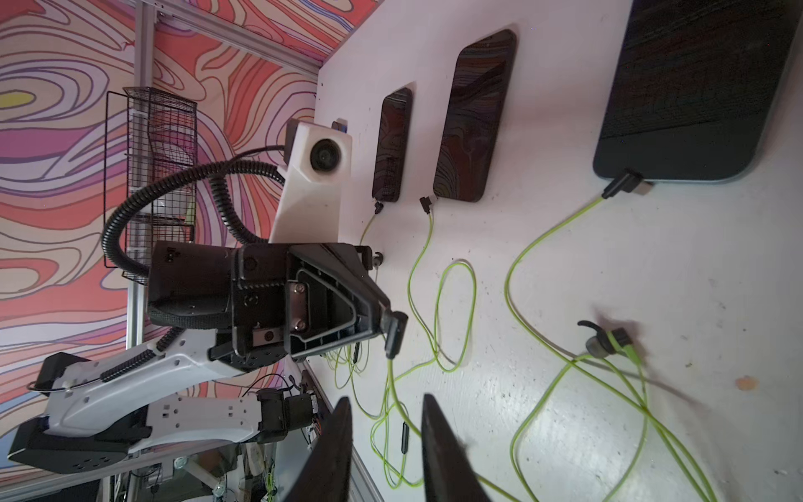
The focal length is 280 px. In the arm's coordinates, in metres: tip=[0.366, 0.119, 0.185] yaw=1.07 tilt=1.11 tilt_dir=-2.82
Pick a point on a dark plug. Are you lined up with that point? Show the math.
Dark plug: pixel (395, 332)
Spot straight below the gripper: (389, 411)
Offset right in the picture: about -0.019 m (measured in the arm's xy plane; from this camera angle, the point appears right of the landing spot)
Offset up in the picture: about 0.022 m
Picture right, in the arm's axes = (cos(yaw), sin(yaw)) = (cos(1.07), sin(1.07)) = (0.480, 0.877)
Picture up, in the arm's axes = (-sin(yaw), cos(yaw)) = (-0.877, 0.480)
Move = offset right * picture right + offset up * picture up = -0.019 * (0.480, 0.877) + 0.022 * (-0.877, 0.480) = (-0.028, -0.006) m
New position = tip + move = (0.366, 0.119) + (-0.028, -0.006) = (0.338, 0.113) m
Distance to move = sqrt((-0.028)^2 + (-0.006)^2) = 0.029 m
Lined up (within 0.02 m)? 0.029 >= 0.02, so no
